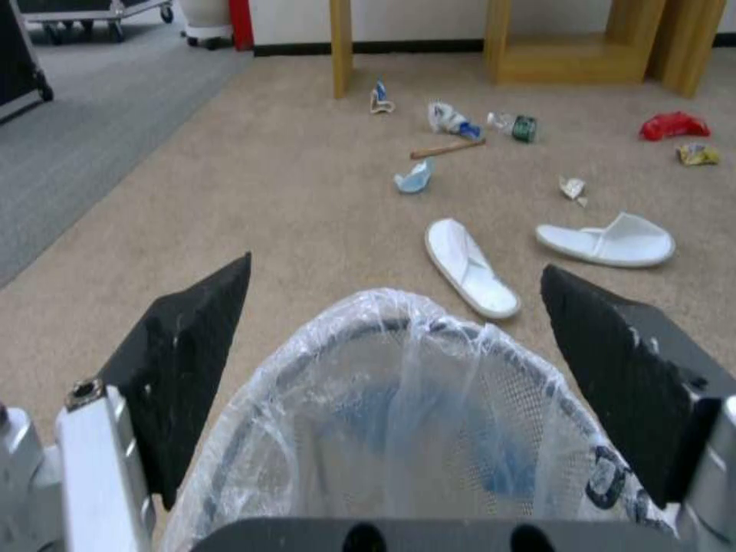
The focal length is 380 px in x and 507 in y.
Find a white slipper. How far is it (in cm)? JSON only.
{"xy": [456, 254], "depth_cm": 75.4}
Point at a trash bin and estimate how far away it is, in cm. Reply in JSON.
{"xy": [397, 409], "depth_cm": 29.9}
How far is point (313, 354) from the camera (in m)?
0.259
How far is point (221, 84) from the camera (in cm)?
173.4
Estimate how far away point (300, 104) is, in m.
1.484
